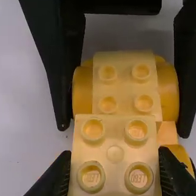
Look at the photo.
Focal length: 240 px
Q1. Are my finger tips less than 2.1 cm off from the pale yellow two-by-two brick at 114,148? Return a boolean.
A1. true

